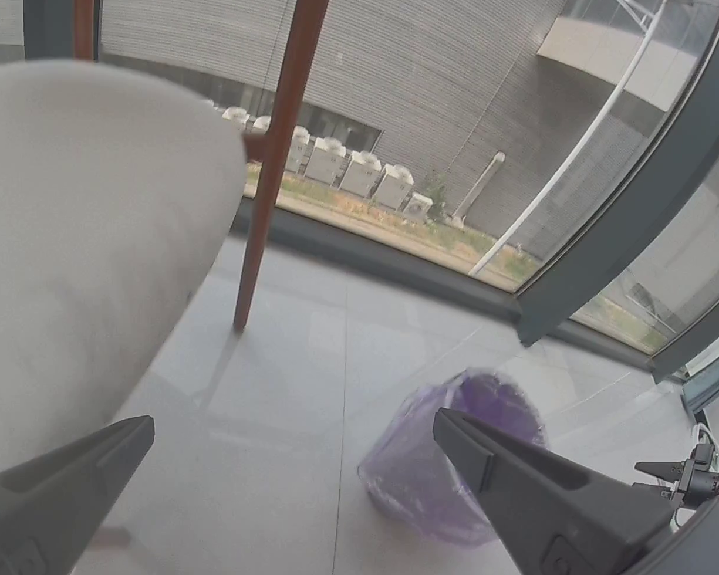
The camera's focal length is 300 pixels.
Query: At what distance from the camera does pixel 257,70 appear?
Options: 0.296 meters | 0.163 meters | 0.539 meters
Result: 0.539 meters
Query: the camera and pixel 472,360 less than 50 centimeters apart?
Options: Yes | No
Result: No
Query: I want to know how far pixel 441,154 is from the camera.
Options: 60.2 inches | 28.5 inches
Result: 28.5 inches
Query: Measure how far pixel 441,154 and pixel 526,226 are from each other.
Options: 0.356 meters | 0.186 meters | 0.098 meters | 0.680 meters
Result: 0.356 meters
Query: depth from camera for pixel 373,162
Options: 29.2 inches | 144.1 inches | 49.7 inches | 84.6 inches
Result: 29.2 inches
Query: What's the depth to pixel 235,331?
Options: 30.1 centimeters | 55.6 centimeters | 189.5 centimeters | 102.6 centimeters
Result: 55.6 centimeters
